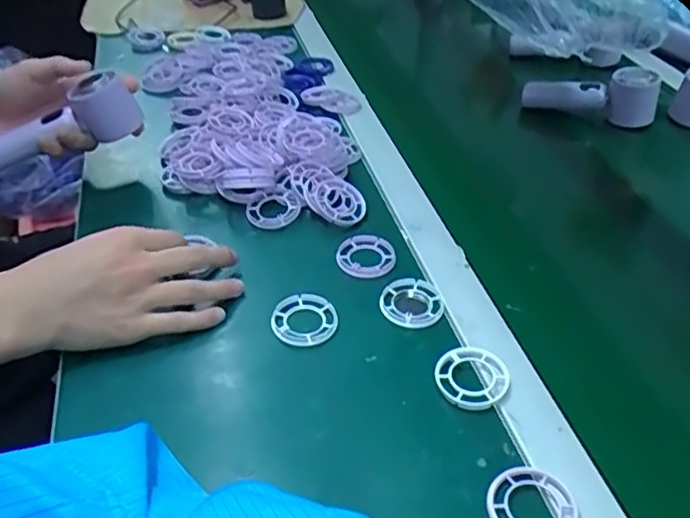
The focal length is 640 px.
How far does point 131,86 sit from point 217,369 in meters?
0.370

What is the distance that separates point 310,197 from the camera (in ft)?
2.125

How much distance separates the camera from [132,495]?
256mm

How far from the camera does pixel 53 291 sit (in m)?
0.475

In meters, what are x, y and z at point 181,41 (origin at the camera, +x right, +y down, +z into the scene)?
(-0.277, -0.369, 1.080)

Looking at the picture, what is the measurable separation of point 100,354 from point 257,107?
44.1cm

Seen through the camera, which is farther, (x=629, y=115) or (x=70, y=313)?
(x=629, y=115)

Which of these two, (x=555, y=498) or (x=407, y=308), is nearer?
(x=555, y=498)

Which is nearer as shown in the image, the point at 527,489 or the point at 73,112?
the point at 527,489

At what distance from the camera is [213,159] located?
0.702 meters

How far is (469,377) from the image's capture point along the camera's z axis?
1.549 ft

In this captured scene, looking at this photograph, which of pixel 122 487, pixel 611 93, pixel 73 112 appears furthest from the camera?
pixel 611 93

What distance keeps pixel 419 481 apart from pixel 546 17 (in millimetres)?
778

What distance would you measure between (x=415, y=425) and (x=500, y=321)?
4.80 inches

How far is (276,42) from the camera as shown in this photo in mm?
1060

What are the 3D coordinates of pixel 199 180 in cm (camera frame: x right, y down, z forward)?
(-15.4, -8.3, 67.1)

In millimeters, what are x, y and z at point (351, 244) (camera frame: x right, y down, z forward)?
(7, -13, 602)

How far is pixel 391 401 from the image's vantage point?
46.5cm

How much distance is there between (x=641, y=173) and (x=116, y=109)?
67.7 cm

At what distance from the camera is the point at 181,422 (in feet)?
1.611

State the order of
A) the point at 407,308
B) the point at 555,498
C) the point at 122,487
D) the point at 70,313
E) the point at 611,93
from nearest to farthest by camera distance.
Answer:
1. the point at 122,487
2. the point at 555,498
3. the point at 70,313
4. the point at 407,308
5. the point at 611,93

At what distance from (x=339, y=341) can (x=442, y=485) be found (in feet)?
0.470

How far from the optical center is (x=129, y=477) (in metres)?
0.263
